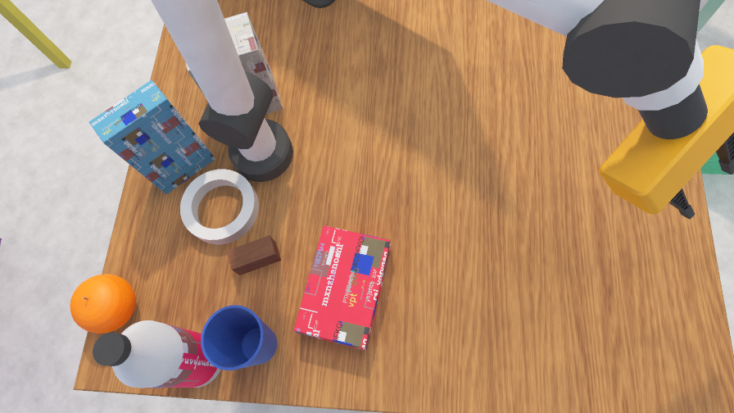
| more remote of point (x=408, y=285) and the bottle at (x=156, y=356) | Point (x=408, y=285) |
| the box at (x=152, y=138) z-depth | 0.642 m |
| depth excess of point (x=105, y=156) over point (x=491, y=232) | 1.154 m |
